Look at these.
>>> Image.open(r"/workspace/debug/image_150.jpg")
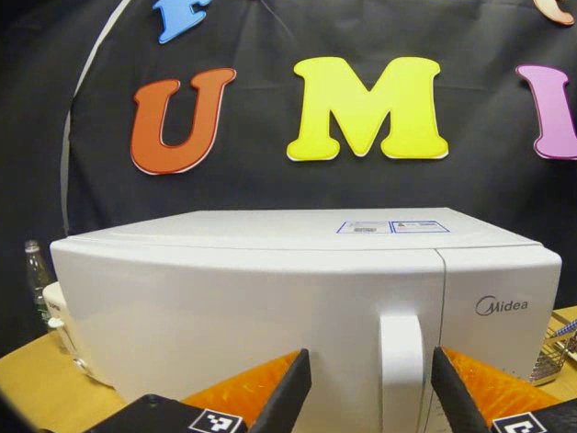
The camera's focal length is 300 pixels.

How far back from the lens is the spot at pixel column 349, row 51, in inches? The picture puts the spot at pixel column 349, row 51 at a depth of 23.1 inches.
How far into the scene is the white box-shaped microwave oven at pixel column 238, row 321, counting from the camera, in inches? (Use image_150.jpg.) The estimated depth of the white box-shaped microwave oven at pixel column 238, row 321 from the camera is 6.0 inches.
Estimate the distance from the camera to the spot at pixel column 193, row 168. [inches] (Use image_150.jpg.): The z-distance from the camera to the spot at pixel column 193, row 168 is 25.7 inches.
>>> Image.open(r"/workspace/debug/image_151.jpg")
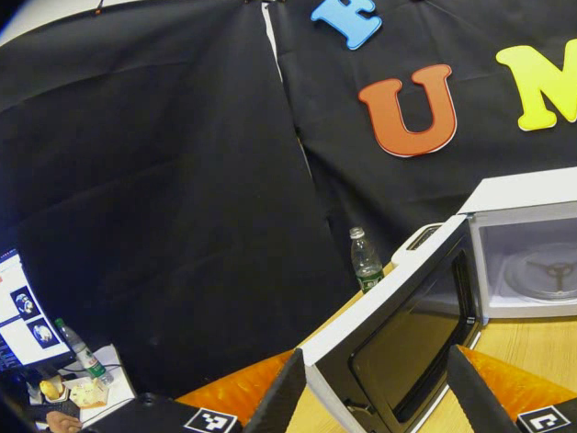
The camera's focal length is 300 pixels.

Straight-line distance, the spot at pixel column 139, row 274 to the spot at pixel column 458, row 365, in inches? The distance of the spot at pixel column 139, row 274 from the spot at pixel column 458, row 365 is about 34.9 inches.
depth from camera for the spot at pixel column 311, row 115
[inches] The spot at pixel column 311, row 115 appears at a camera distance of 35.9 inches.
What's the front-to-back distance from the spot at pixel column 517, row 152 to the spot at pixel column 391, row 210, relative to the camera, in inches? The additional distance from the camera to the spot at pixel column 391, row 210, beyond the spot at pixel column 517, row 152, is 10.6 inches.
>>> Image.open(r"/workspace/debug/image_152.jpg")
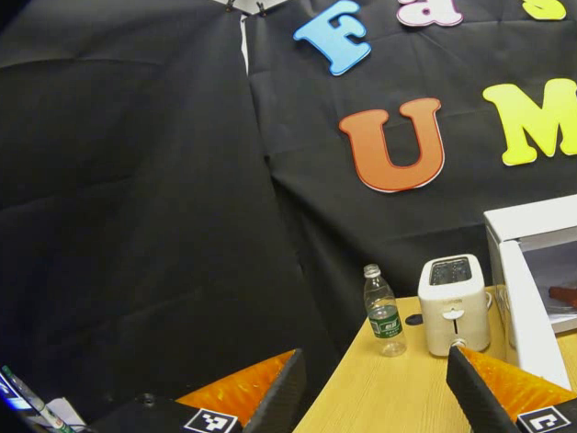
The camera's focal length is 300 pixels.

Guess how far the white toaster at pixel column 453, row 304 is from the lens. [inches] From the lens, the white toaster at pixel column 453, row 304 is about 15.4 inches away.
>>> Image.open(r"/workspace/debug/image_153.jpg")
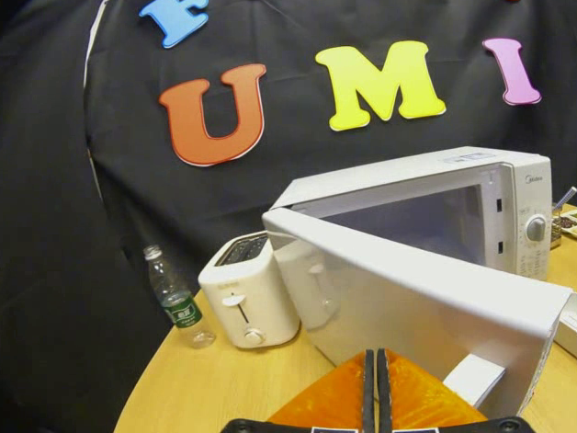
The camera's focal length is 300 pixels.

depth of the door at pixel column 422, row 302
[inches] In camera coordinates, the door at pixel column 422, row 302 has a depth of 4.9 inches.
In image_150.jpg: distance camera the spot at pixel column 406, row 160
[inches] The camera is separated from the spot at pixel column 406, row 160 by 22.5 inches.
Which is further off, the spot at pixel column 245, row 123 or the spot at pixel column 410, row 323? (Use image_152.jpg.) Of the pair the spot at pixel column 245, row 123 and the spot at pixel column 410, row 323, the one farther out is the spot at pixel column 245, row 123.
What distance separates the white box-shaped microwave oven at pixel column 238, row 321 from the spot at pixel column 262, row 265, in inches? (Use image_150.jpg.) The vector from the white box-shaped microwave oven at pixel column 238, row 321 to the spot at pixel column 262, row 265 has a length of 1.6 inches.
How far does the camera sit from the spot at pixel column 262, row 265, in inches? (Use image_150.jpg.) In camera coordinates, the spot at pixel column 262, row 265 has a depth of 5.7 inches.
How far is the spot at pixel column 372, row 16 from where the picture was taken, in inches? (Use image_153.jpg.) The spot at pixel column 372, row 16 lies at roughly 26.4 inches from the camera.
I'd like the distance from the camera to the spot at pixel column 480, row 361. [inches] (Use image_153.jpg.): Along the camera's viewing axis, the spot at pixel column 480, row 361 is 3.8 inches out.
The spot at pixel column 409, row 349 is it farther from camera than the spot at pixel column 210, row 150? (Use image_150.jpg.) No.
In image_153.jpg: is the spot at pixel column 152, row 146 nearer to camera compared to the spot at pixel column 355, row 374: No.
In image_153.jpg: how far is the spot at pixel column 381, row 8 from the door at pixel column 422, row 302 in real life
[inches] The vector from the door at pixel column 422, row 302 to the spot at pixel column 381, row 8 has a length of 37.7 inches.
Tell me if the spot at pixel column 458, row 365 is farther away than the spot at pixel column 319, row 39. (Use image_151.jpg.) No.
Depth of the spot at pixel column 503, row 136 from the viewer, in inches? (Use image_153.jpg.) Looking through the camera, the spot at pixel column 503, row 136 is about 26.5 inches away.
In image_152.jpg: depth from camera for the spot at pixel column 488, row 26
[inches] The depth of the spot at pixel column 488, row 26 is 23.2 inches.
